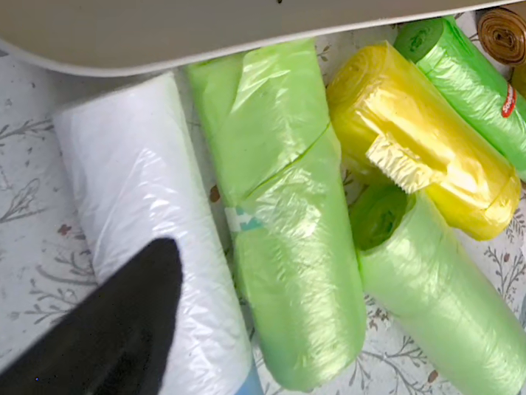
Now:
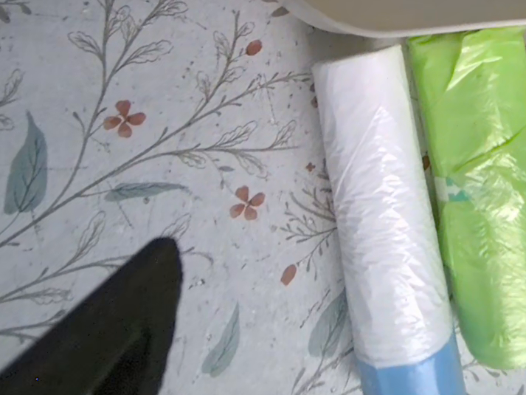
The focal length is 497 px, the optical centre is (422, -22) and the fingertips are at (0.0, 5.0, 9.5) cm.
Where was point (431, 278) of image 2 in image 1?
[221, 321]
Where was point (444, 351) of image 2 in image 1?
[242, 393]
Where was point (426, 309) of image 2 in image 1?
[216, 357]
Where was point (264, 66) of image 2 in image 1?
out of view
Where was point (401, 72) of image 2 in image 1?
[172, 103]
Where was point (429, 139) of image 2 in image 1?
[216, 169]
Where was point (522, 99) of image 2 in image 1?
[315, 109]
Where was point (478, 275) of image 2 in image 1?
[277, 301]
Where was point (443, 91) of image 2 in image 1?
[226, 114]
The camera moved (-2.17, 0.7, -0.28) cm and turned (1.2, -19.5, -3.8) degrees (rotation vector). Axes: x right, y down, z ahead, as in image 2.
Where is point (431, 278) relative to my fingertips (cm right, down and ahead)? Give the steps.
In image 1: (221, 321)
Lens distortion: small
With the camera's turn undone = (221, 321) rotated by (-1.2, 19.5, 3.8) degrees = (378, 301)
Shift in x = 378 - 431 = -53 px
Pixels from centre = 378 - 422 = -44 px
Depth = (focal length × move right - pixels from centre × move ahead) / shift = (497 × (-2.17) - (-44) × (-0.28)) / (-53) = (-1078.49 - 12.32) / (-53) = -1090.81 / (-53) = 20.6 cm
Right of the camera ≈ 0.4 cm
Down from the camera ≈ 11.6 cm
From the fingertips = (right, down, depth) - fingertips = (0.4, 11.6, 20.6) - (0.0, 5.0, 9.5) = (0.4, 6.6, 11.1) cm
If I closed now, would that point be between the fingertips? no
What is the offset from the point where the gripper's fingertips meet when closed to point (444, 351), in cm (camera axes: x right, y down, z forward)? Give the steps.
In image 1: (242, 393)
Lens distortion: small
With the camera's turn undone = (242, 393) rotated by (-1.2, 19.5, 3.8) degrees = (391, 375)
Shift in x = 391 - 444 = -53 px
Pixels from centre = 391 - 422 = -31 px
Depth = (focal length × move right - pixels from centre × move ahead) / shift = (497 × (-2.17) - (-31) × (-0.28)) / (-53) = (-1078.49 - 8.68) / (-53) = -1087.17 / (-53) = 20.5 cm
Right of the camera ≈ 0.9 cm
Down from the camera ≈ 14.4 cm
From the fingertips = (right, down, depth) - fingertips = (0.9, 14.4, 20.5) - (0.0, 5.0, 9.5) = (0.9, 9.4, 11.0) cm
If I closed now, would that point be between the fingertips? no
